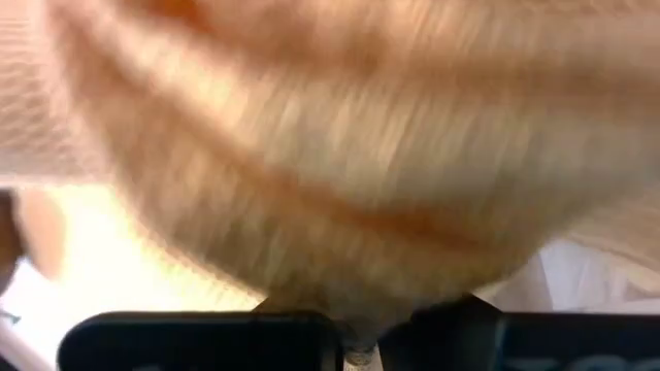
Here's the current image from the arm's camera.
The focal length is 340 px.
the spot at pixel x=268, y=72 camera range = 0.101m
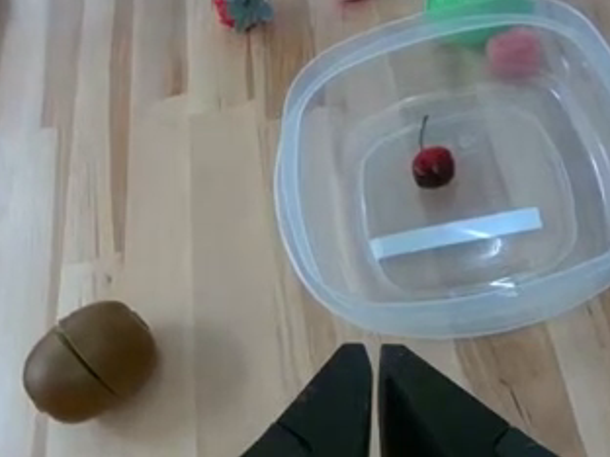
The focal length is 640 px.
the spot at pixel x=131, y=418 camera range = 0.330m
